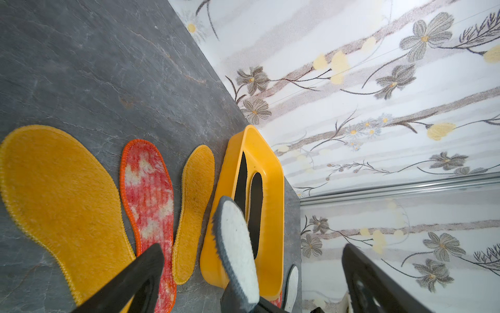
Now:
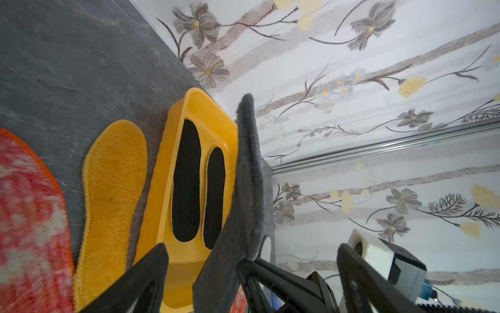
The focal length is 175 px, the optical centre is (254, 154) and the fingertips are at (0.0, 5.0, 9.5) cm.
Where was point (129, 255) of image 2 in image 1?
[199, 244]
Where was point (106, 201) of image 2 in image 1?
[192, 199]
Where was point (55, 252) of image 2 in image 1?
[166, 227]
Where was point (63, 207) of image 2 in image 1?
[172, 197]
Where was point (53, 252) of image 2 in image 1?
[165, 226]
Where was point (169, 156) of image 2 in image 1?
[232, 173]
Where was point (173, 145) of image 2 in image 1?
[236, 166]
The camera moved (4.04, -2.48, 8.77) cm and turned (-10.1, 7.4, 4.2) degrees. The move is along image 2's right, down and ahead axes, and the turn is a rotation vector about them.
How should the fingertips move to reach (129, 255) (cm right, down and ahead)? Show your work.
In image 1: (199, 244)
Lens distortion: small
With the camera's turn undone = (199, 244) rotated by (10.1, -7.4, -4.2) degrees = (184, 215)
Disparity in x = 184 - 129 = 55 px
Pixels from centre = 184 - 254 = -70 px
Depth = (focal length * move right - pixels from centre * move ahead) / disparity = (175 * 4.04 - (-70) * 8.77) / 55 = (707 - (-613.9)) / 55 = 1320.9 / 55 = 24.0 cm
Right of the camera ≈ -17.3 cm
Down from the camera ≈ 13.1 cm
From the fingertips = (right, down, depth) - fingertips = (-17.3, 13.1, 24.0) - (0.0, 5.0, 9.5) = (-17.3, 8.1, 14.5) cm
Between the fingers? no
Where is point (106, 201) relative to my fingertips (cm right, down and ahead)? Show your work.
In image 1: (192, 199)
Lens distortion: small
With the camera's turn undone = (192, 199) rotated by (10.1, -7.4, -4.2) degrees = (170, 174)
Disparity in x = 170 - 106 = 64 px
Pixels from centre = 170 - 254 = -84 px
Depth = (focal length * move right - pixels from centre * move ahead) / disparity = (175 * 4.04 - (-84) * 8.77) / 64 = (707 - (-736.68)) / 64 = 1443.68 / 64 = 22.6 cm
Right of the camera ≈ -19.2 cm
Down from the camera ≈ 5.7 cm
From the fingertips = (right, down, depth) - fingertips = (-19.2, 5.7, 22.6) - (0.0, 5.0, 9.5) = (-19.2, 0.7, 13.1) cm
Between the fingers? no
